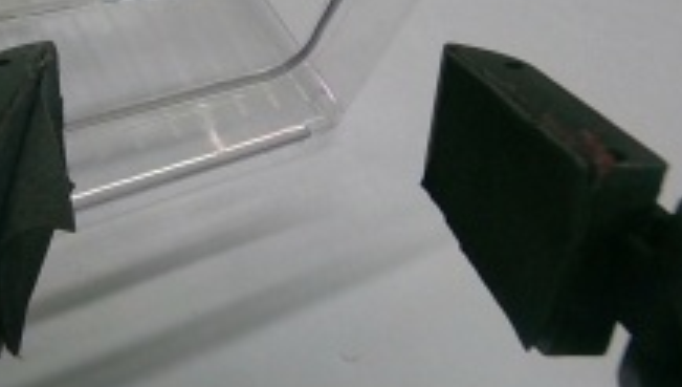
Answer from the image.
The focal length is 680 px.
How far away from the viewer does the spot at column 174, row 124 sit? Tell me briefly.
Looking through the camera, the spot at column 174, row 124 is about 6.8 in away.

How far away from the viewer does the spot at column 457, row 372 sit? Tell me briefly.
Looking through the camera, the spot at column 457, row 372 is about 6.7 in away.

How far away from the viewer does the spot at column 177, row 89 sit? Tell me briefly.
Looking through the camera, the spot at column 177, row 89 is about 7.0 in away.

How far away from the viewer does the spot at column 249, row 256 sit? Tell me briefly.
Looking through the camera, the spot at column 249, row 256 is about 6.4 in away.

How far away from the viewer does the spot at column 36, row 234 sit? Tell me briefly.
Looking through the camera, the spot at column 36, row 234 is about 3.5 in away.

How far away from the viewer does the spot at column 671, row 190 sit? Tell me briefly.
Looking through the camera, the spot at column 671, row 190 is about 9.4 in away.

